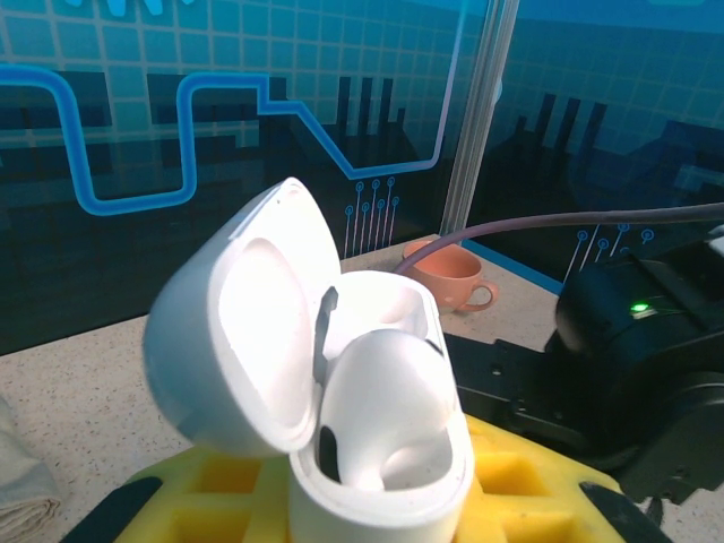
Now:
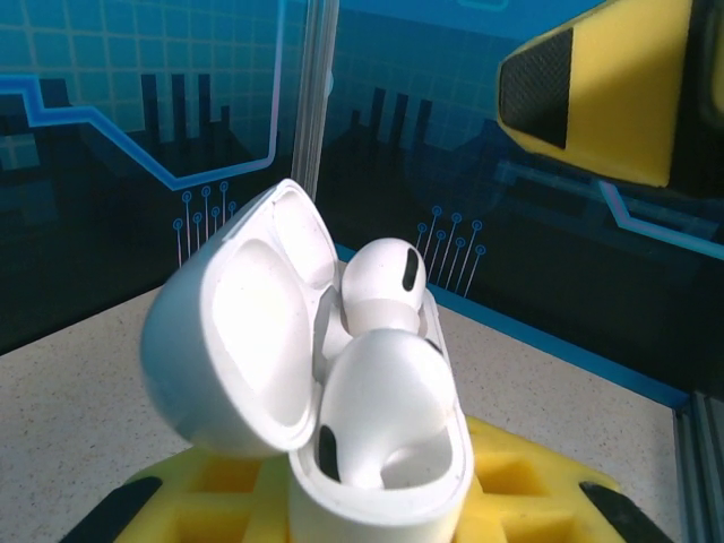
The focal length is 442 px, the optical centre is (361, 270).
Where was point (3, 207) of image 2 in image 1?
[230, 177]
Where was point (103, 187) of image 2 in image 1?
[298, 169]
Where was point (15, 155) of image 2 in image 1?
[244, 136]
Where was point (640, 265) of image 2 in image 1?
out of view
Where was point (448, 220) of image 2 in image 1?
[613, 228]
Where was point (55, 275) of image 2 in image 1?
hidden
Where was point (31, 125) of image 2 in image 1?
[258, 113]
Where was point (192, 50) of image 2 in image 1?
[382, 57]
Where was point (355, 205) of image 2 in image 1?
[512, 210]
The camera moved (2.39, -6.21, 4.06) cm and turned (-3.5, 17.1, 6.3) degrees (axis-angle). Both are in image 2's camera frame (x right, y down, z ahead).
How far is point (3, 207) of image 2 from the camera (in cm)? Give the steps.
In image 1: (230, 177)
Lens distortion: small
Corrected for the turn = (230, 177) rotated by (3.5, -17.1, -6.3) degrees = (50, 157)
Shift in y = 157 − 207 = -50 px
Pixels from centre = 157 − 270 = -113 px
Depth = (focal length × move down − pixels from centre × move ahead) ÷ shift = (442 × (-6.21) − (-113) × 4.06) ÷ (-50) = (-2744.82 − (-458.78)) ÷ (-50) = -2286.04 ÷ (-50) = 45.7 cm
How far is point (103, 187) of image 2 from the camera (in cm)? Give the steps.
In image 1: (298, 169)
Lens distortion: small
Corrected for the turn = (298, 169) rotated by (3.5, -17.1, -6.3) degrees = (137, 145)
Shift in y = 145 − 187 = -42 px
Pixels from centre = 145 − 270 = -125 px
Depth = (focal length × move down − pixels from centre × move ahead) ÷ shift = (442 × (-6.21) − (-125) × 4.06) ÷ (-42) = (-2744.82 − (-507.5)) ÷ (-42) = -2237.32 ÷ (-42) = 53.3 cm
